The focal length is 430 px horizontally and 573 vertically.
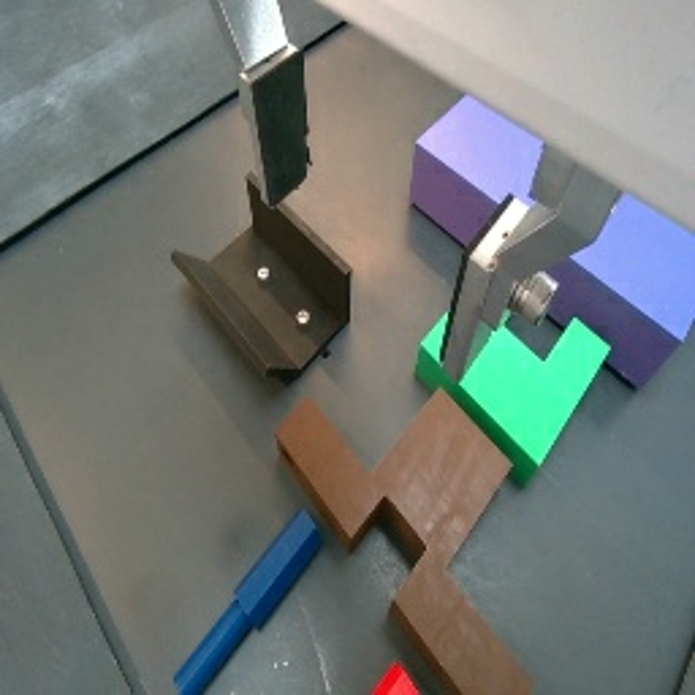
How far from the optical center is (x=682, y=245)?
1.041 ft

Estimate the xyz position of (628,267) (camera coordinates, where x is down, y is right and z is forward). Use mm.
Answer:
(-44, 212, 308)

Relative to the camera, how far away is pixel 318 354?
0.339m

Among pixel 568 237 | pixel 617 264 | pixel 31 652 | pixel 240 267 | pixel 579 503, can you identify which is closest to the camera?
pixel 568 237

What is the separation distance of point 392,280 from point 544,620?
0.220m

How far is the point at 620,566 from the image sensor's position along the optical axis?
0.270 m

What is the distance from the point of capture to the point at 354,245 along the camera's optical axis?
39.1 cm

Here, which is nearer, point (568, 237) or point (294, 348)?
point (568, 237)

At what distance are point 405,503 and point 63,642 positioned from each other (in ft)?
0.666

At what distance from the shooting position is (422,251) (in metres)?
0.388

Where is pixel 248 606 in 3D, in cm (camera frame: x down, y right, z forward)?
(11.2, -5.2, 24.2)

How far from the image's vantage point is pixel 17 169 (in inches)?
15.24

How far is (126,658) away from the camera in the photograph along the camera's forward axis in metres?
0.249

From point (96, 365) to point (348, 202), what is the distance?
0.248 m

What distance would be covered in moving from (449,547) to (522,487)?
80 millimetres

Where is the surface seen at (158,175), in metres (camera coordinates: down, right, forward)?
(-0.133, -0.186, 0.433)

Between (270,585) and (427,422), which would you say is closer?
(270,585)

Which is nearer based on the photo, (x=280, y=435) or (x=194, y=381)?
(x=280, y=435)

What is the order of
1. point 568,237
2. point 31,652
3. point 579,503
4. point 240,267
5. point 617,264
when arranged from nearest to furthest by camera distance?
point 568,237 < point 31,652 < point 579,503 < point 617,264 < point 240,267

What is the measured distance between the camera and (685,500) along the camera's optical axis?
0.948ft

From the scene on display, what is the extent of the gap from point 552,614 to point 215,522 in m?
0.218

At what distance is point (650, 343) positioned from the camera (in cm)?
29.6

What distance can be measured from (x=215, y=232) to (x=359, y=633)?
286 millimetres
